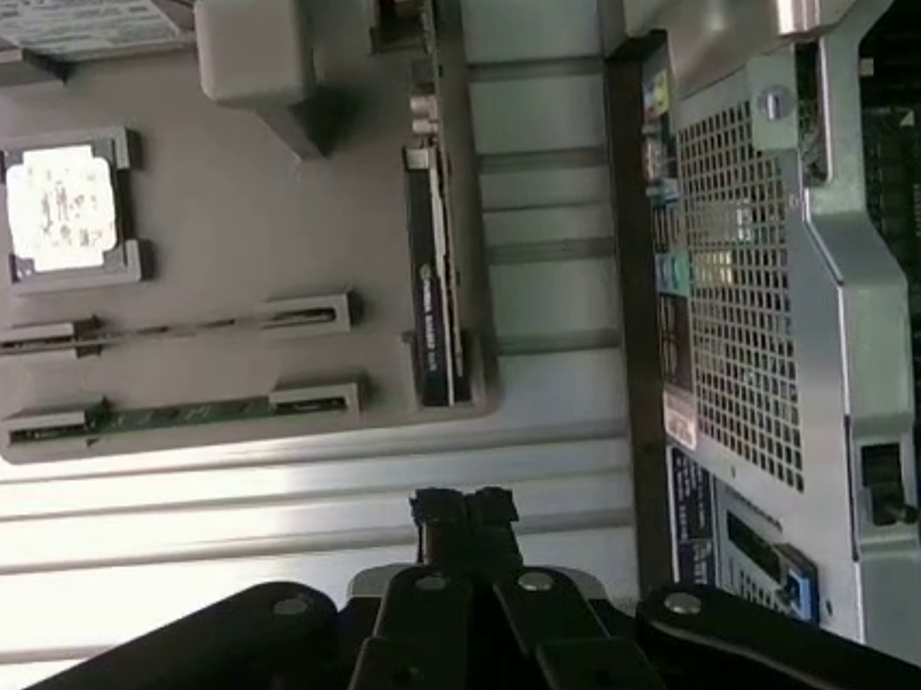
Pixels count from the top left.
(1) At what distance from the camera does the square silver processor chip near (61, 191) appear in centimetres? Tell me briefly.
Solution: Maybe 34.7 centimeters.
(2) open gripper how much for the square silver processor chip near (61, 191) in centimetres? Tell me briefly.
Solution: That'd be about 4.5 centimeters.
